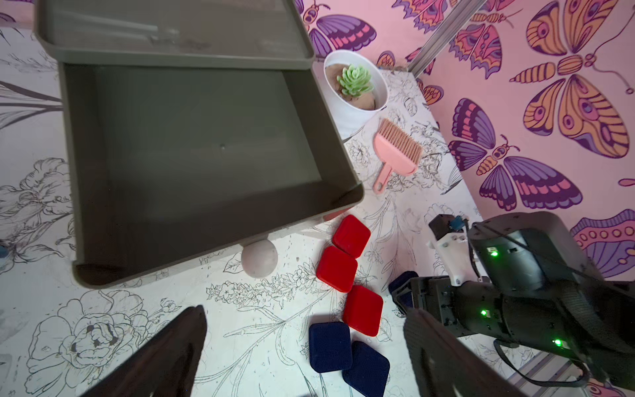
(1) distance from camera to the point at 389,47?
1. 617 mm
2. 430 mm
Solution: 1
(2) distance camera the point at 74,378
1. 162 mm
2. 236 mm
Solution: 2
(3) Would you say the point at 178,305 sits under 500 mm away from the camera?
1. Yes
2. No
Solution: 1
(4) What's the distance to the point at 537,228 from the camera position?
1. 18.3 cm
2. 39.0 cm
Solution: 1
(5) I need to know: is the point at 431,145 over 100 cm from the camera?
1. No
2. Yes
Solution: 1
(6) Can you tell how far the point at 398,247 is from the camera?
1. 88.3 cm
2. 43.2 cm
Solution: 2
